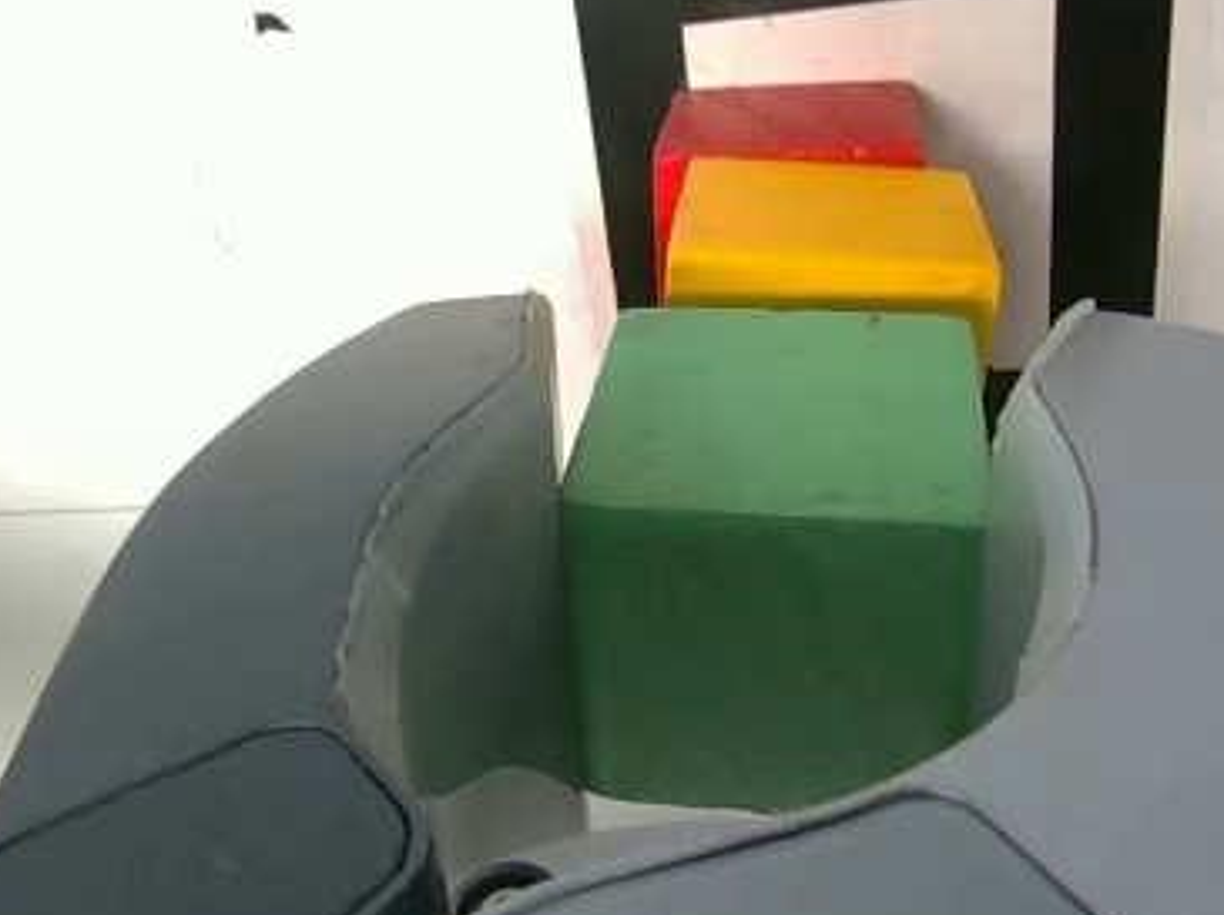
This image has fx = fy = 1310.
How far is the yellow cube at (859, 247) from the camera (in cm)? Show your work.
Actual span ≈ 4.1 cm
Edge pixels: (679, 213), (1002, 274)
Apparent span = √((1002 - 679)² + (274 - 213)²) = 329 px
Depth = focal length · actual span / apparent span = 1310 · 4.1 / 329 = 16.3 cm
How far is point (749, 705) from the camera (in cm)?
12.6
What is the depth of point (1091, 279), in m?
0.235
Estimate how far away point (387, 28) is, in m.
0.234
